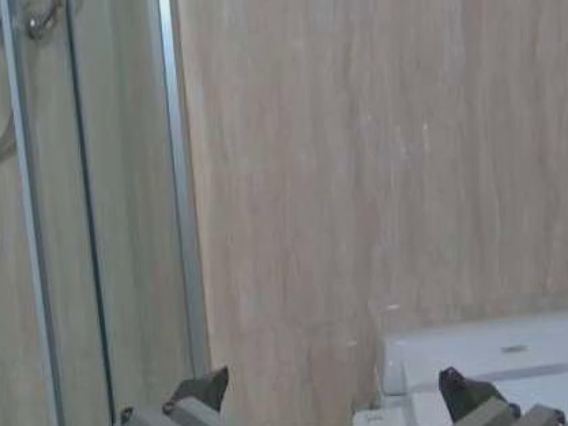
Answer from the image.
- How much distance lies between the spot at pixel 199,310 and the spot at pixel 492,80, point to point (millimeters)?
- 736 mm
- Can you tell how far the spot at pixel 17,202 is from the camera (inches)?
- 40.3 in
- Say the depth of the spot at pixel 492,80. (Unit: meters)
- 0.941 m
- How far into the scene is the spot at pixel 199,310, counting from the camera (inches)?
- 37.9 in
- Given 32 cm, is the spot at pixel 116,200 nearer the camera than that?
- no
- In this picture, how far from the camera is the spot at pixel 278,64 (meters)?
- 0.962 m
